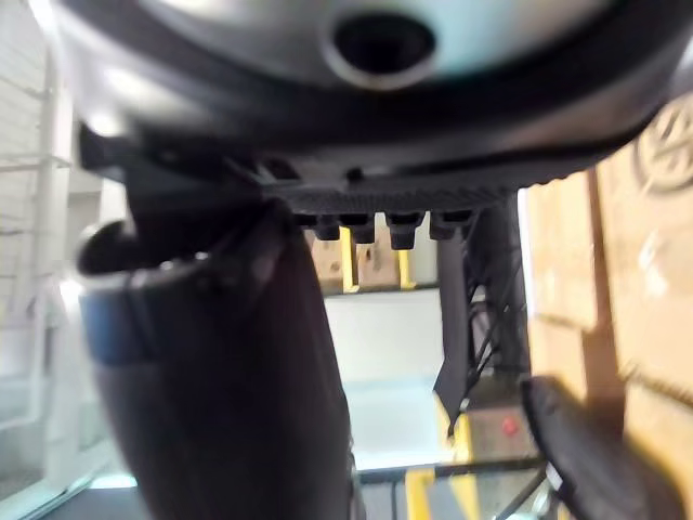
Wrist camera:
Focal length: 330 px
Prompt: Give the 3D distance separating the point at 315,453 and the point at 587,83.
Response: They're about 9.0 centimetres apart.

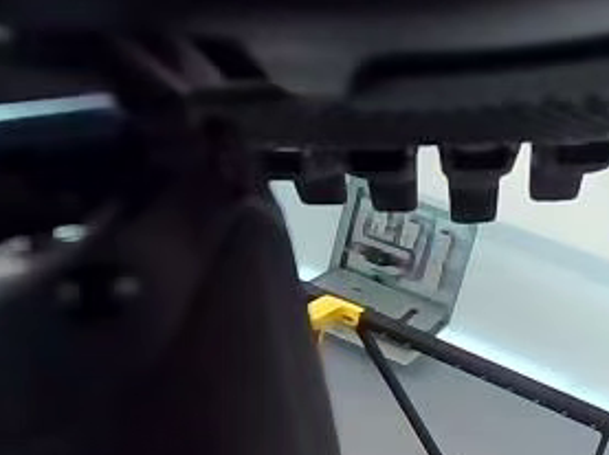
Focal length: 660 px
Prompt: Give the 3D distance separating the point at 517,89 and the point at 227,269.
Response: They're about 3.2 centimetres apart.

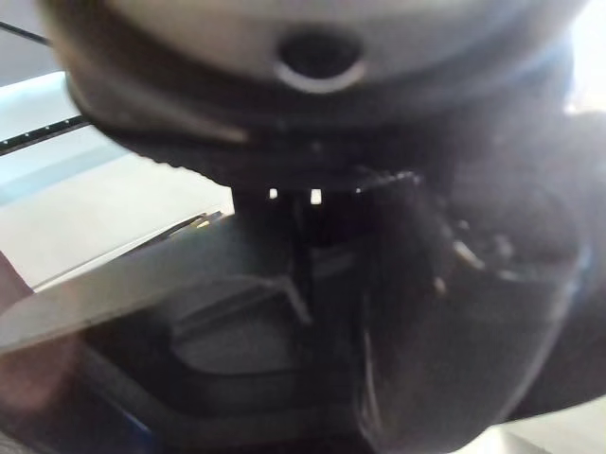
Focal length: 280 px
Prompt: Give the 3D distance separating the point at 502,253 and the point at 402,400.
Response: They're about 4.8 centimetres apart.

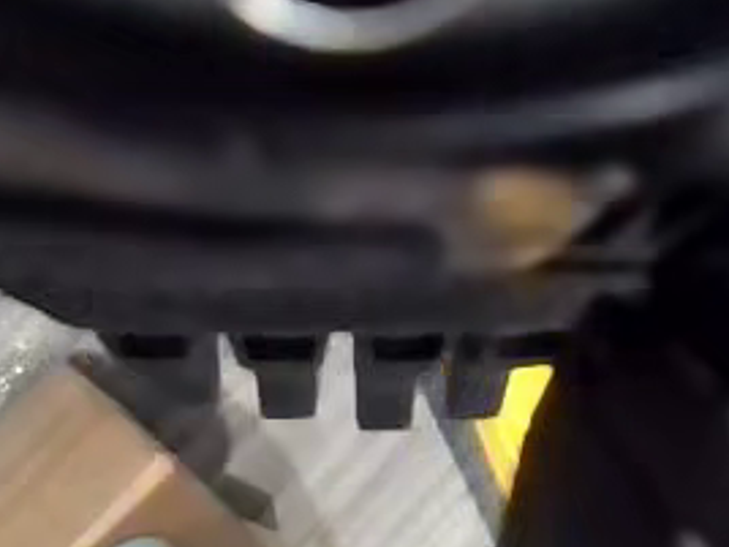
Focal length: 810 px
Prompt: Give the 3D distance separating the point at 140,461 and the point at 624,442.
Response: They're about 62.3 centimetres apart.

